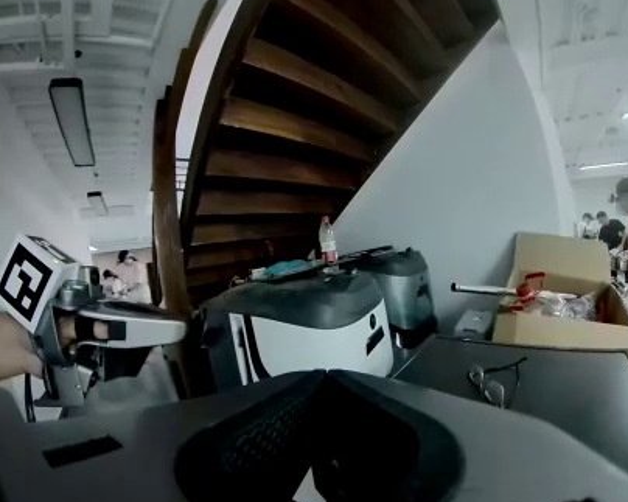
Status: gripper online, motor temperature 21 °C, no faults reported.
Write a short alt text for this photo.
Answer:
A wide-angle view of a cluttered work area beneath a wooden staircase in a white room.
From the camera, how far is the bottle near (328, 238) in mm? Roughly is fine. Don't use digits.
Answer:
Nine hundred forty-six millimetres.
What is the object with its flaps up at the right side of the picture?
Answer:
An open cardboard box
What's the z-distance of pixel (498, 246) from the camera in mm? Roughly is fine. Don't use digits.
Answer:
One thousand two hundred forty-two millimetres.
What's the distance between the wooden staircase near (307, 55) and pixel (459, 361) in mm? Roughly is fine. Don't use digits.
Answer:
One thousand three hundred seventy-seven millimetres.
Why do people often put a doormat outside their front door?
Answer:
It lets people wipe dirt and water off their shoes before they walk inside.
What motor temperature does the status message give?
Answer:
21 °C
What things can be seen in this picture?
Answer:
There is a staircase, a bottle, a pair of glasses, a cardboard box, some bulky grey and white equipment, a black and white square marker, ceiling lights and a few people in the background.
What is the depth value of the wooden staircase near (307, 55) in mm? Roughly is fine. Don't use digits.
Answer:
Nine hundred thirty-nine millimetres.
